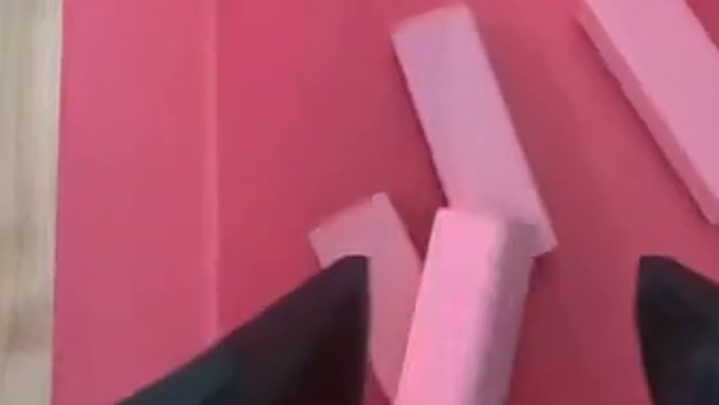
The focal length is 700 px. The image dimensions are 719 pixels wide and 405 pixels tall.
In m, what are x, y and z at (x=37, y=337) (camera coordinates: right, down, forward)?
(-0.092, 0.039, 0.216)

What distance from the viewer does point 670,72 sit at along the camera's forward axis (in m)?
0.190

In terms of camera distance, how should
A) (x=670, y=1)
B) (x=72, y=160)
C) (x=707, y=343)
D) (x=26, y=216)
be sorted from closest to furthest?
(x=707, y=343), (x=72, y=160), (x=670, y=1), (x=26, y=216)

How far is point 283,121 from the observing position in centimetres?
21.4

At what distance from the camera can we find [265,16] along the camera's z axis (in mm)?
218

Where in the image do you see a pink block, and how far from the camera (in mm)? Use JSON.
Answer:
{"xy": [453, 369], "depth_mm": 178}

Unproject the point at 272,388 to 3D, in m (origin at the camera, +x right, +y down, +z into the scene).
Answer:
(-0.008, 0.017, 0.067)

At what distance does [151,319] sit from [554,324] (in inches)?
4.31

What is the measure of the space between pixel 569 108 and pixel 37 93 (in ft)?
0.538

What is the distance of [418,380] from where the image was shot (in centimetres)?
18.0

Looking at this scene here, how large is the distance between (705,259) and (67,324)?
0.550ft

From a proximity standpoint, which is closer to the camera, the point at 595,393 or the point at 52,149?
the point at 595,393

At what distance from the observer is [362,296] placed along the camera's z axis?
0.095 metres

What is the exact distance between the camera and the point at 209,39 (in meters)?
0.219

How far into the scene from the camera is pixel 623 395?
0.638 ft

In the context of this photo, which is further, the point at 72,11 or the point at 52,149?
the point at 52,149

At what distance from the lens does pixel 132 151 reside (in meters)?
0.184

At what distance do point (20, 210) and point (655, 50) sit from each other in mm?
194
